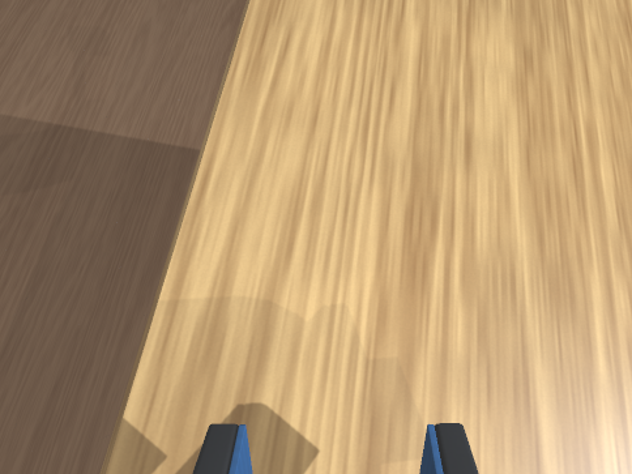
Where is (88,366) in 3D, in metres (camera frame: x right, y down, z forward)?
(-0.428, 0.245, 0.947)

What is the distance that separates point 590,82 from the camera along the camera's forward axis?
0.692 ft

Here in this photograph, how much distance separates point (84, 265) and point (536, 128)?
39.81 inches

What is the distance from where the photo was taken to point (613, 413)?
15.0 cm

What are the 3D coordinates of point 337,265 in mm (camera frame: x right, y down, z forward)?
(8, 10, 164)

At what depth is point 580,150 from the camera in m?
0.194

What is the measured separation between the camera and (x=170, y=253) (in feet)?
0.534

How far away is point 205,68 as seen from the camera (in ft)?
4.167

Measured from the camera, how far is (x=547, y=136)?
0.196m

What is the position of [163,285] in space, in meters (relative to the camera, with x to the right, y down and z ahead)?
(-0.048, 0.015, 0.157)

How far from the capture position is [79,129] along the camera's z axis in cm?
116.2

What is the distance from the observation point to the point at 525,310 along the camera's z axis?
0.533ft

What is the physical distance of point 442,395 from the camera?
14.9cm
